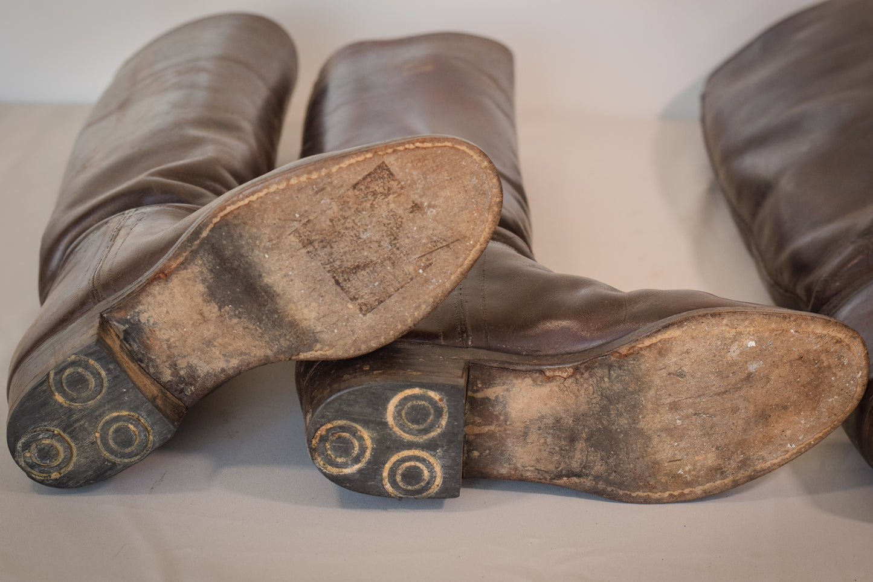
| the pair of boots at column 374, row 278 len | 410 millimetres |
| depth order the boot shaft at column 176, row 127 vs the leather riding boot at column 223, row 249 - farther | The boot shaft |
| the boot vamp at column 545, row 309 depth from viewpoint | 674 millimetres |
